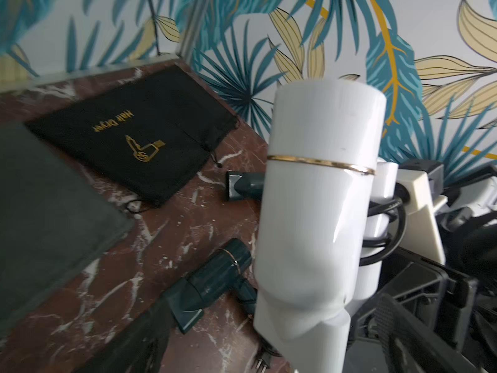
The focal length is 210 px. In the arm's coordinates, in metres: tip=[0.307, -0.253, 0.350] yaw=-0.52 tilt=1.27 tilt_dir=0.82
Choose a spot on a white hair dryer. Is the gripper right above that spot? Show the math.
White hair dryer: pixel (317, 209)
Spot straight below the gripper: (134, 358)
Error right in the image ≈ 0.005 m
Error up in the image ≈ 0.034 m
Image right, in the arm's axes = (cos(yaw), sin(yaw)) = (cos(-0.52), sin(-0.52)) = (0.868, -0.497)
Image up, in the arm's axes = (-sin(yaw), cos(yaw)) = (0.497, 0.868)
Move = error right × image right + error up × image up = 0.005 × (0.868, -0.497) + 0.034 × (0.497, 0.868) = (0.021, 0.027) m
Target = tip + move = (0.307, -0.253) + (0.021, 0.027) = (0.328, -0.226) m
Distance to move = √(0.021² + 0.027²) = 0.034 m
Lined up (within 0.02 m)? 0.034 ≥ 0.02, so no
